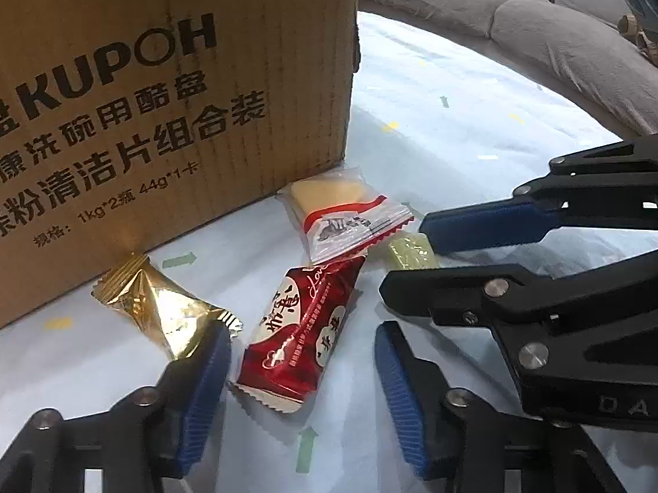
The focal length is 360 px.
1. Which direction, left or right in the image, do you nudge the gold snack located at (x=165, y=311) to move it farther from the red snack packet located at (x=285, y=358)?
Left
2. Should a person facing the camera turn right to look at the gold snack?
Yes
